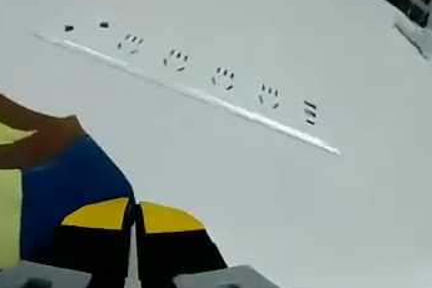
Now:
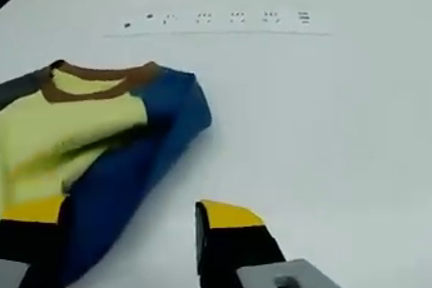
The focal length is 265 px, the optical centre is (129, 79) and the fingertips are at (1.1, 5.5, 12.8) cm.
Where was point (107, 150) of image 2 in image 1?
out of view
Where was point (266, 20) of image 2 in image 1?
[261, 99]
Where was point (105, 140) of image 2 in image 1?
out of view
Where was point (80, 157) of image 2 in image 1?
out of view
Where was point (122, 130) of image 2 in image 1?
out of view
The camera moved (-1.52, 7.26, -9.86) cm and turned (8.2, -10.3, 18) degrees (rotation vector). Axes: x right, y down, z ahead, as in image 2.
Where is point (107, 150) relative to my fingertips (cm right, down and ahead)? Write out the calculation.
In image 1: out of view, so can't triangulate
Depth by eye: about 17.8 cm
Right of the camera: about -1.5 cm
Down from the camera: about 5.0 cm
Offset = (right, down, depth) - fingertips = (-1.5, 5.0, 17.8) - (1.1, 5.5, 12.8) = (-2.6, -0.5, 5.0) cm
Would the fingertips close on that exact spot? no
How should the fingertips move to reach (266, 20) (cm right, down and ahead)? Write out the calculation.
In image 1: (261, 99)
Lens distortion: too large to triangulate
Depth by eye: about 27.4 cm
Right of the camera: about 15.9 cm
Down from the camera: about -6.8 cm
Offset = (right, down, depth) - fingertips = (15.9, -6.8, 27.4) - (1.1, 5.5, 12.8) = (14.8, -12.3, 14.6) cm
Would the fingertips close on that exact spot? no
